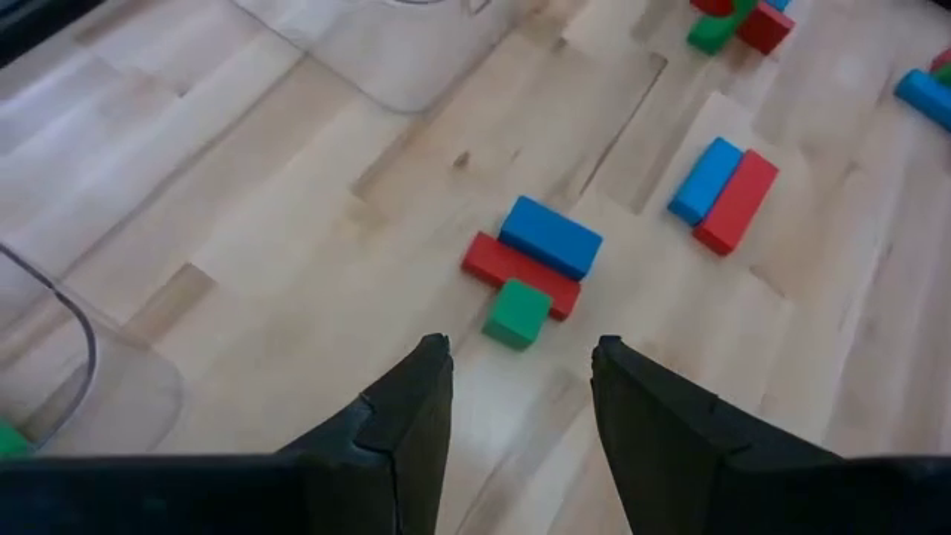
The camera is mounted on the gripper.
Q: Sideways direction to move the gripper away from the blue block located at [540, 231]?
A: Left
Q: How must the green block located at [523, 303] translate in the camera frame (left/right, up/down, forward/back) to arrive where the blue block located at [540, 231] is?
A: 1.2 cm to the right, 4.4 cm up, 1.9 cm forward
